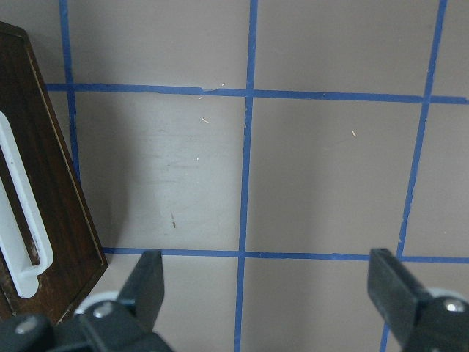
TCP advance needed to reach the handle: 14.6 centimetres
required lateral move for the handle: Left
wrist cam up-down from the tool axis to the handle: 8.8 centimetres down
